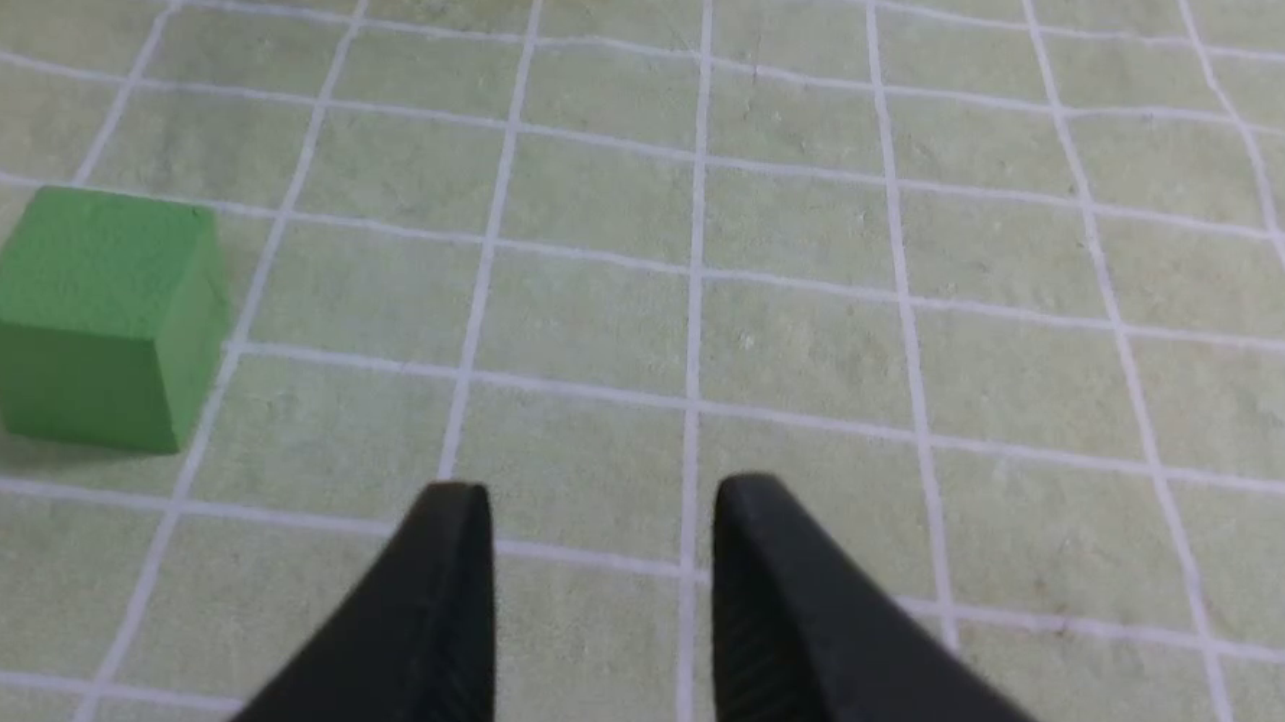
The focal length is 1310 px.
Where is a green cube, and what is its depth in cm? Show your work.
Pixel: (98, 312)
Edge pixels: (82, 442), (113, 196)
Apparent span = sqrt((113 - 82)^2 + (442 - 196)^2) = 248 px
Physical span: about 4.7 cm
Distance = focal length * physical span / apparent span = 1310 * 4.7 / 248 = 24.8 cm
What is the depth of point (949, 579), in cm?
24.6
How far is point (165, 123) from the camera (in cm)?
32.0
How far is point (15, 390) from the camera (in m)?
0.241
